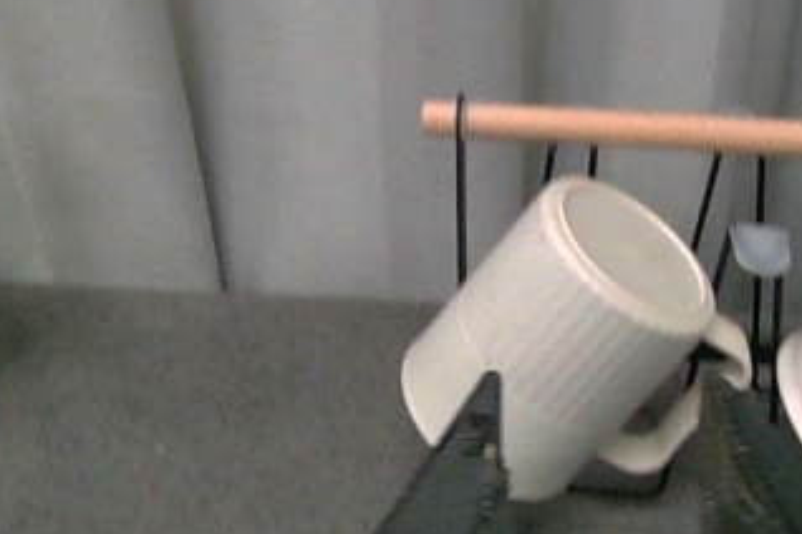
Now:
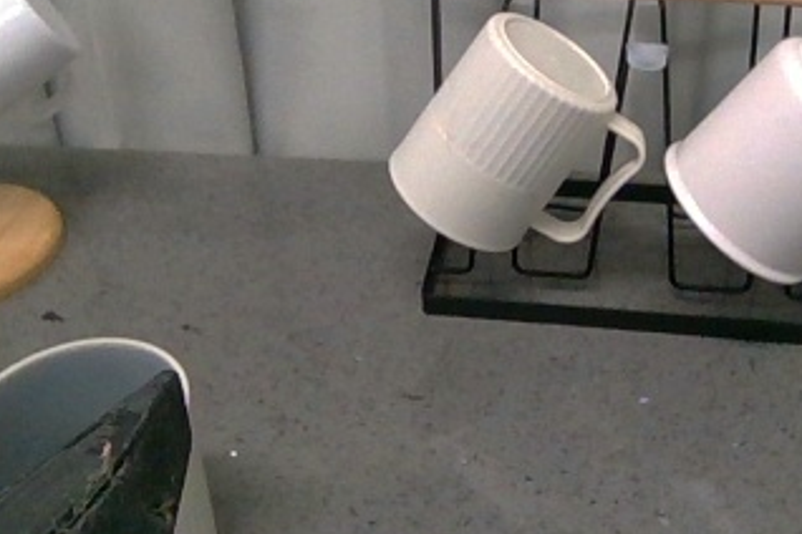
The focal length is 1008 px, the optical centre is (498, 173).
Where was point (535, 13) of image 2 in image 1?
[592, 165]
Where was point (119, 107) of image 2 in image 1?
[50, 236]
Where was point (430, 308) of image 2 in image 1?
out of view
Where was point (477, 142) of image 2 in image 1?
[528, 373]
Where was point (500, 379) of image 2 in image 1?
out of view
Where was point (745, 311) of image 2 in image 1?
out of view
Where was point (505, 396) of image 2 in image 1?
out of view
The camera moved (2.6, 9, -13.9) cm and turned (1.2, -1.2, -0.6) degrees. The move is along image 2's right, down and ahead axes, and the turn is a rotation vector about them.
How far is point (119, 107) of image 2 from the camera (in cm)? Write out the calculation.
Match in image 1: (50, 236)
Lens distortion: small
Without the rotation = (50, 236) rotated by (-1.2, 1.2, 0.6) degrees = (74, 252)
Shift in y = 252 − 107 = 145 px
Pixels from centre = 252 − 173 = 79 px
Depth = (focal length × move down − pixels from centre × move ahead) / shift = (1008 × 9 − 79 × (-13.9)) / 145 = (9072 − (-1098.1)) / 145 = 10170.1 / 145 = 70.1 cm
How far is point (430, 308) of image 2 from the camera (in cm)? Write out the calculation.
Match in image 1: out of view, so can't triangulate
Estimated depth ≈ 55.6 cm
